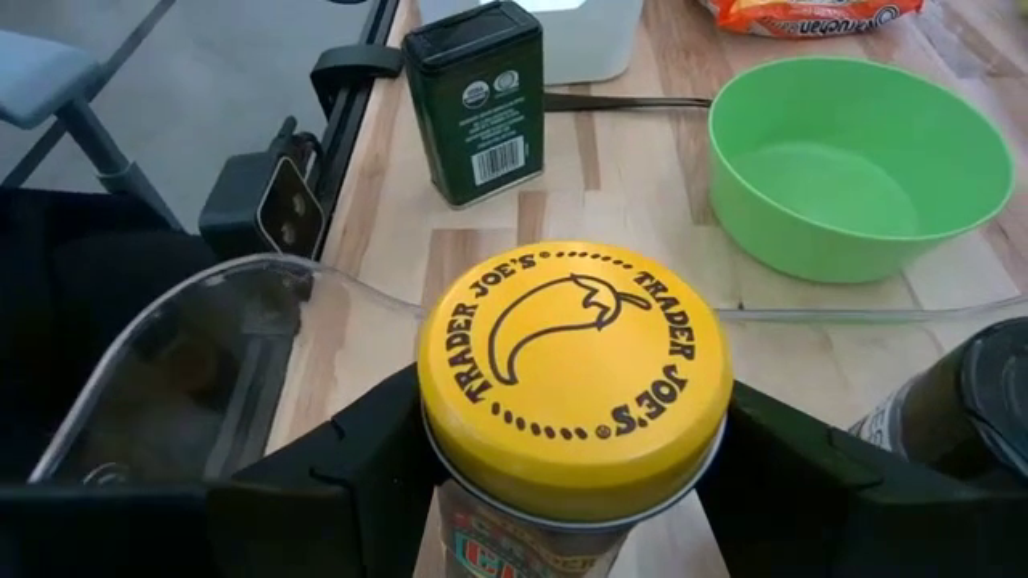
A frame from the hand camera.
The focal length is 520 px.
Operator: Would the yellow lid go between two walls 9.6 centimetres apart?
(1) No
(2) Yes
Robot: 2
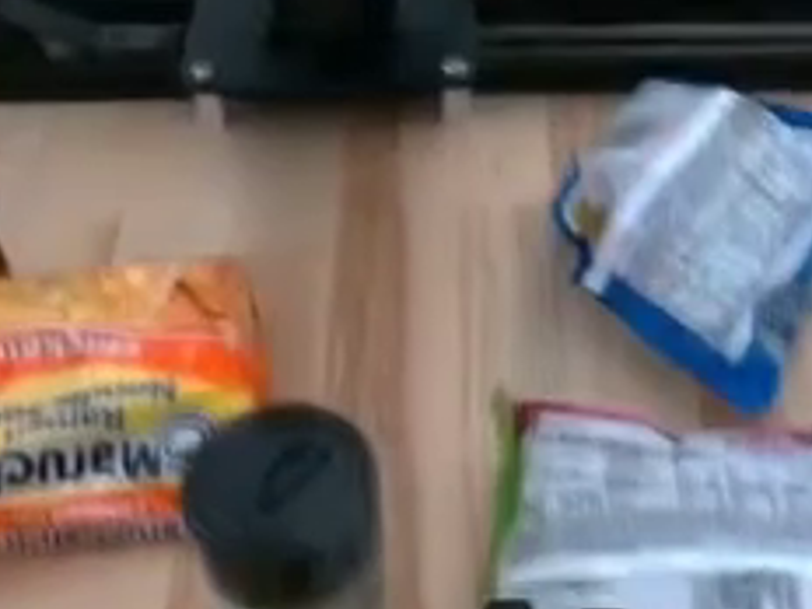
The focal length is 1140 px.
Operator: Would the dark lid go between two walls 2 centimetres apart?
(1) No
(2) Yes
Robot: 1
